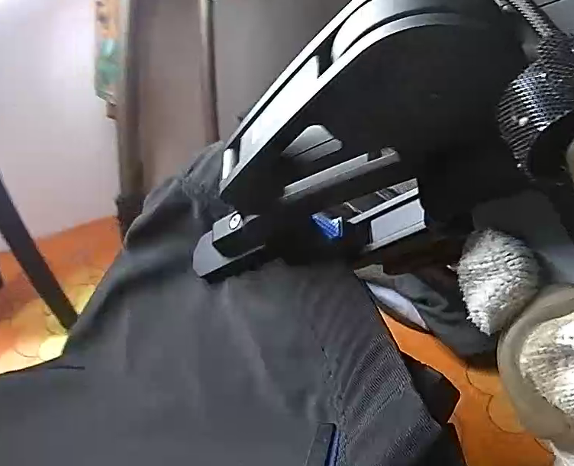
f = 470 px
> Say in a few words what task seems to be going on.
Handling dark clothing with a gripper
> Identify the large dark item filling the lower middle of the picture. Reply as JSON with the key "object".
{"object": "dark grey garment or cloth"}
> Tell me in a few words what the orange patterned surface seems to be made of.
Fabric, by the look of it
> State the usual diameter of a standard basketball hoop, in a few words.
18 inches (about 46 cm)
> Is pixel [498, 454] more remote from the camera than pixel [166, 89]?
No.
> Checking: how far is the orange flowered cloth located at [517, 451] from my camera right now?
About 20.1 cm.
